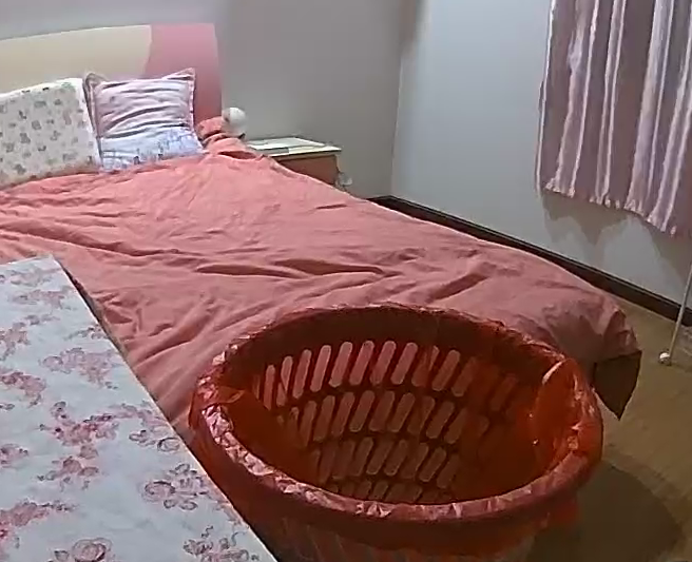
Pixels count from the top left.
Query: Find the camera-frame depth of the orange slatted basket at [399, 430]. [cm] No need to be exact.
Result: Roughly 59 cm
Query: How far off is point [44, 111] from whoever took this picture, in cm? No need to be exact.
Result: Roughly 218 cm
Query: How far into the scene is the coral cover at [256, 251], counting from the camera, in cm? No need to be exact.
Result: Roughly 154 cm
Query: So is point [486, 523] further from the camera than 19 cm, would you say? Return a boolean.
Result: True
